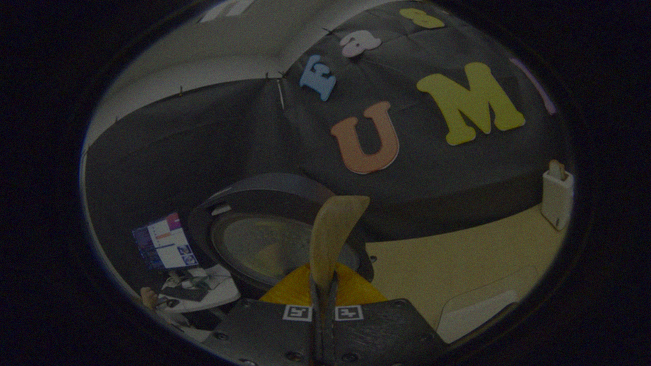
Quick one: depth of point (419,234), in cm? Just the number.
63.3
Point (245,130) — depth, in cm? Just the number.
86.7
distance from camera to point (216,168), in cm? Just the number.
83.3
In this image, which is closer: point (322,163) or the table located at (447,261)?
table located at (447,261)
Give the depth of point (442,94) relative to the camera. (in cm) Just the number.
41.5
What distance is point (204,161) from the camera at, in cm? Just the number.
82.7
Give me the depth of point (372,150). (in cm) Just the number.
68.5
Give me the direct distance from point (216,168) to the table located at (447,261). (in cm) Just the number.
115.0
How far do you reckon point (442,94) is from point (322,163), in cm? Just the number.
66.6
